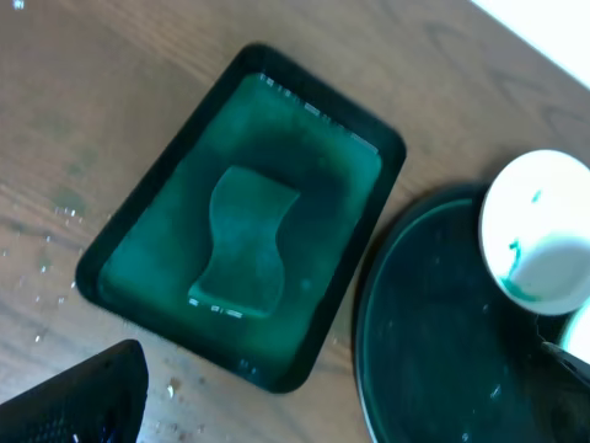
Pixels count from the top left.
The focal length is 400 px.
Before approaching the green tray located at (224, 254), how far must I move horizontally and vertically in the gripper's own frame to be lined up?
0.097 m left / 0.104 m down

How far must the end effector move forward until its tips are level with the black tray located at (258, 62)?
0.344 m

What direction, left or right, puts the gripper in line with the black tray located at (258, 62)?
left

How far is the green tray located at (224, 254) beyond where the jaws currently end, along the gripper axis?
0.226 m

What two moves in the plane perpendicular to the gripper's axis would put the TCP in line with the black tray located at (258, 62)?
0.076 m left / 0.041 m up

